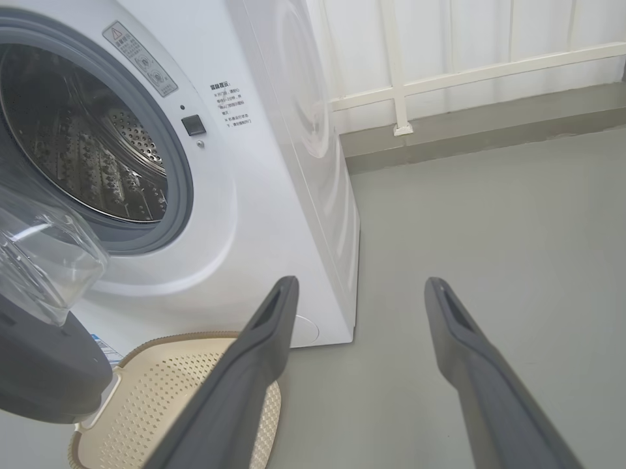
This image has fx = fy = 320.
Tell me the distance from the viewpoint to the machine @ [248, 215]. Measure in cm. A rough figure will do. Spell it out.
Forty-three centimetres.
Work out how far the cream basket @ [158, 398] is from the camera's viewpoint. Measure in cm. A rough figure will do. Spell it out.
Sixty centimetres.
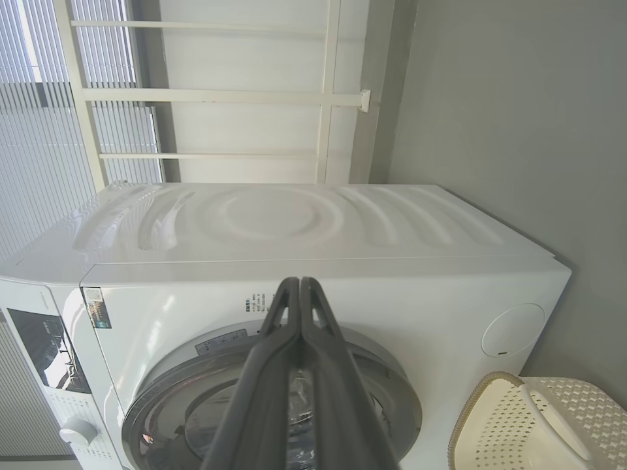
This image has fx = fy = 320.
Tell me the distance from the viewpoint to the white railing @ [219, 95]. Measure in cm. A rough figure will do. Spell it out.
One hundred one centimetres.
Work out how far the point at [460, 138] is from the camera's viewpoint. Measure in cm. A rough figure will do. Spell it out.
Seventy-five centimetres.
